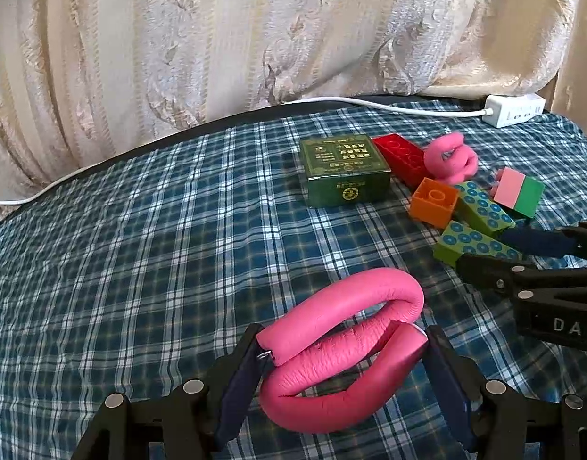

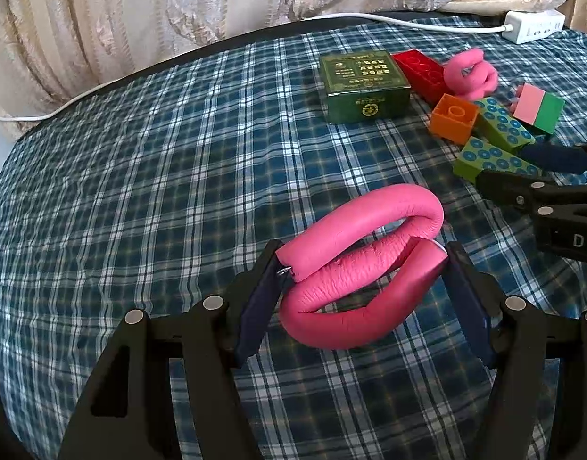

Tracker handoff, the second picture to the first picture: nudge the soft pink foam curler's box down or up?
Down.
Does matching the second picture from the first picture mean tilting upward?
No.
